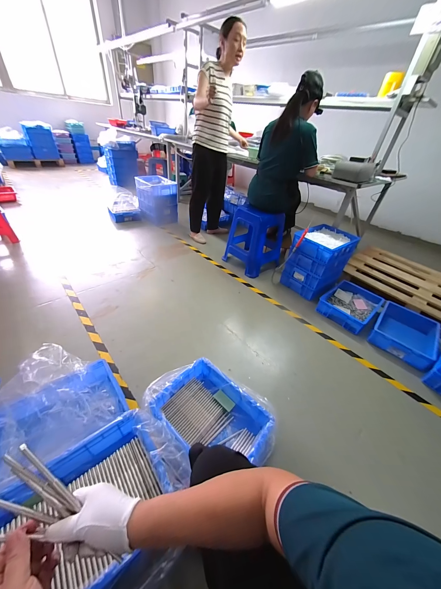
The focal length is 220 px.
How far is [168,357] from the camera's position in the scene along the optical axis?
119.8cm

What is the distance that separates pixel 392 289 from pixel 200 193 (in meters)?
1.753

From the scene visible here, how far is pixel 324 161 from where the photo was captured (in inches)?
81.61

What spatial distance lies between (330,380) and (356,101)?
2182 mm

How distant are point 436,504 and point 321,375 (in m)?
0.583

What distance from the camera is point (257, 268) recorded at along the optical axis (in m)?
1.722

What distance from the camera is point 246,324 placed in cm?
148.0

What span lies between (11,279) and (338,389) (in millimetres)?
2275

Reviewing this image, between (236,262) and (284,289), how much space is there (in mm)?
488

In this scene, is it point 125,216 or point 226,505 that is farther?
point 125,216

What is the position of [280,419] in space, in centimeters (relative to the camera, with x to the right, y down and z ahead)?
(34.2, 71.0, 122.5)

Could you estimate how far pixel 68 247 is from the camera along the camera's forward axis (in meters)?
2.169

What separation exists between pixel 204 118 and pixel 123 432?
2.071 metres

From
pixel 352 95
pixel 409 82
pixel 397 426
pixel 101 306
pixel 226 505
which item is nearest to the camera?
pixel 226 505

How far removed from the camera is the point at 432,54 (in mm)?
1437

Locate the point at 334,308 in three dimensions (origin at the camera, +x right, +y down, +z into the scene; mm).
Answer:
(743, 88, 1402)

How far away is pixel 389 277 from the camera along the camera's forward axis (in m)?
1.775

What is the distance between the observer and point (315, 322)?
146.3 centimetres

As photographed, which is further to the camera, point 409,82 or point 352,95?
point 352,95

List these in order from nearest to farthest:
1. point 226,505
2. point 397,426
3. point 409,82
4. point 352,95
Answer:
point 226,505, point 397,426, point 409,82, point 352,95

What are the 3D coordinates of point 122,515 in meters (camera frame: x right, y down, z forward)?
(-0.135, 0.302, 0.294)

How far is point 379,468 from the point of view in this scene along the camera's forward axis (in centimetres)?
98.8

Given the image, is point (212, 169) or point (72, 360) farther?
point (212, 169)
